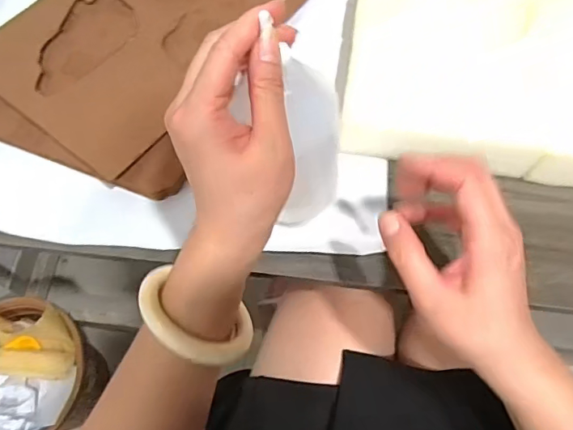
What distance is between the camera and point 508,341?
306 mm

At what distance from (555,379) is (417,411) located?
16.3cm

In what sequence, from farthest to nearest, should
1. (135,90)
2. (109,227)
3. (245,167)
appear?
(135,90), (109,227), (245,167)

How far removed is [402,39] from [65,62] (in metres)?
0.34

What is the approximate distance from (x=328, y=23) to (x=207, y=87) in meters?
0.32

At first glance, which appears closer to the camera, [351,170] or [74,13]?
[351,170]

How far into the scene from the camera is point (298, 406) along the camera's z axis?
1.519ft

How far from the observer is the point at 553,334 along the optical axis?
1.32 m

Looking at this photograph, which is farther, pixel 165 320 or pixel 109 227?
pixel 109 227

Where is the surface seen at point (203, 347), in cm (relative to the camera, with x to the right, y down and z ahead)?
(-5.1, 8.0, 29.5)

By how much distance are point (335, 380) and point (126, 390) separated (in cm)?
21.5

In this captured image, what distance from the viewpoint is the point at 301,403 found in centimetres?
46.2

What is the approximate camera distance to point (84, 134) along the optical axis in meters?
0.46

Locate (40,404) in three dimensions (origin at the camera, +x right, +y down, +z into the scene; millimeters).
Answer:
(-424, 326, 820)

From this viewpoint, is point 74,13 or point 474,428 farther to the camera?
point 74,13

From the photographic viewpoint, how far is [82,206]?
0.44 meters

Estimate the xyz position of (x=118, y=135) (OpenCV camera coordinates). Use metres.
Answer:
(-0.164, -0.077, 0.467)

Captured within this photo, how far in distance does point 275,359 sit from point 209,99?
31.4 centimetres

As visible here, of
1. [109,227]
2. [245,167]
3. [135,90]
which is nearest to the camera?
[245,167]

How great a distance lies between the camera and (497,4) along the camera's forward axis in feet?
1.67

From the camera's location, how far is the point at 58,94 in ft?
1.58

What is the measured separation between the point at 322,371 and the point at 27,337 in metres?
0.61

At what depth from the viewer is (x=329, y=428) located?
0.44m
